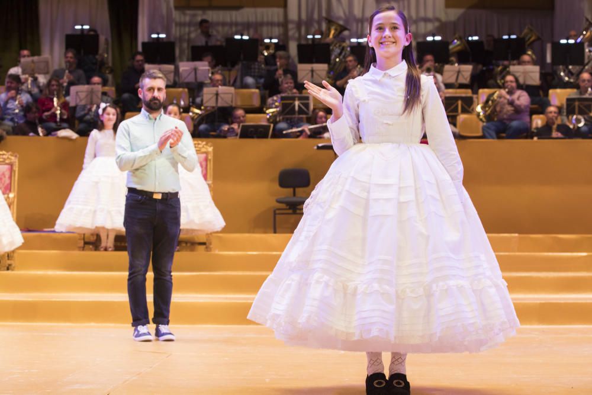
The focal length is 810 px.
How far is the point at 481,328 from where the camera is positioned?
2.69 m

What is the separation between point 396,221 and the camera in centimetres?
284

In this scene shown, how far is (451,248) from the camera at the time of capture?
2820mm

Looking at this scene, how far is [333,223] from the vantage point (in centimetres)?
287

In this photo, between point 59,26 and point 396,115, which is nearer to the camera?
point 396,115

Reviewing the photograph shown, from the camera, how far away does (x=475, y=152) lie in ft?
29.5

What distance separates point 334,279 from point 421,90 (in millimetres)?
856

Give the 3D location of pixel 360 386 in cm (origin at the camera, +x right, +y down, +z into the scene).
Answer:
(26, 75, 322)

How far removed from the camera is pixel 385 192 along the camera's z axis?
9.48 ft

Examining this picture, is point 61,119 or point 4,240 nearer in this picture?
point 4,240

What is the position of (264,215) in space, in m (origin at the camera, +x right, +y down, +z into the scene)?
(-0.35, 0.20, 9.12)

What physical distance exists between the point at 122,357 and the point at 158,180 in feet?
3.67

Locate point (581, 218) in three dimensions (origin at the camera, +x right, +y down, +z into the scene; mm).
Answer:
(3141, 235, 8891)

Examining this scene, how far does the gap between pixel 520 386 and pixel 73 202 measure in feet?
17.1

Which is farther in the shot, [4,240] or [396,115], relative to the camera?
[4,240]

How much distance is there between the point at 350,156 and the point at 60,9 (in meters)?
13.7

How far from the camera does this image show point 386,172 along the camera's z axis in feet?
9.66

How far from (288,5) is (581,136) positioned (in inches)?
296

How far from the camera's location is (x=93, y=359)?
386 centimetres

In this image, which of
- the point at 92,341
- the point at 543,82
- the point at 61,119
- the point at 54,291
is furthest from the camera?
the point at 543,82

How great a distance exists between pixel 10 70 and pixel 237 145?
551 centimetres

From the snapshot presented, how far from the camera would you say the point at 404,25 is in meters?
3.18

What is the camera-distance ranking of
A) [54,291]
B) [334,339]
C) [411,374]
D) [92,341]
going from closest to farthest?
[334,339]
[411,374]
[92,341]
[54,291]
